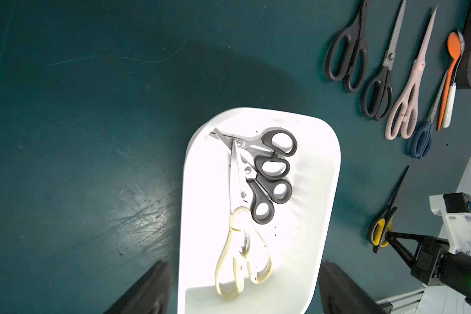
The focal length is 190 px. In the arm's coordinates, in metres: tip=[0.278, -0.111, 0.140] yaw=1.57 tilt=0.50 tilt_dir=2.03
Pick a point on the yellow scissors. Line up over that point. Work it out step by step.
Yellow scissors: at (246, 248)
Where the gripper would land: (194, 188)
Offset right in the image: about 0.058 m
Offset up in the image: about -0.085 m
Image right, in the arm's axes = (cos(yaw), sin(yaw)) = (cos(1.57), sin(1.57)) = (0.001, 1.000)
Image up, in the arm's axes = (-sin(yaw), cos(yaw)) = (-1.000, 0.001)
Move = offset right * image right + offset up * image up = 0.058 * (0.001, 1.000) + (-0.085) * (-1.000, 0.001) = (0.085, 0.058) m
New position = tip + move = (0.278, -0.111) + (0.085, 0.058) = (0.363, -0.053) m
Distance to move = sqrt(0.085^2 + 0.058^2) = 0.103 m
Already lined up (within 0.02 m)? 0.103 >= 0.02, so no
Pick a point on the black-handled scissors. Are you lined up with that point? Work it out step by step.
Black-handled scissors: at (355, 47)
Where the gripper would land: (194, 188)
Offset right in the image: about 0.218 m
Offset up in the image: about 0.150 m
Image right, in the arm's axes = (cos(yaw), sin(yaw)) = (cos(1.57), sin(1.57)) = (0.001, 1.000)
Image up, in the arm's axes = (-sin(yaw), cos(yaw)) = (-1.000, 0.001)
Move = offset right * image right + offset up * image up = 0.218 * (0.001, 1.000) + 0.150 * (-1.000, 0.001) = (-0.150, 0.218) m
New position = tip + move = (0.278, -0.111) + (-0.150, 0.218) = (0.128, 0.107) m
Distance to move = sqrt((-0.150)^2 + 0.218^2) = 0.265 m
Lined up (within 0.02 m)? 0.265 >= 0.02, so no
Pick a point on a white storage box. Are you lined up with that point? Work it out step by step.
White storage box: at (262, 313)
Where the gripper would land: (194, 188)
Offset right in the image: about 0.071 m
Offset up in the image: about -0.168 m
Image right, in the arm's axes = (cos(yaw), sin(yaw)) = (cos(1.57), sin(1.57)) = (0.001, 1.000)
Image up, in the arm's axes = (-sin(yaw), cos(yaw)) = (-1.000, 0.001)
Move = offset right * image right + offset up * image up = 0.071 * (0.001, 1.000) + (-0.168) * (-1.000, 0.001) = (0.168, 0.071) m
New position = tip + move = (0.278, -0.111) + (0.168, 0.071) = (0.446, -0.040) m
Distance to move = sqrt(0.168^2 + 0.071^2) = 0.182 m
Lined up (within 0.02 m)? 0.182 >= 0.02, so no
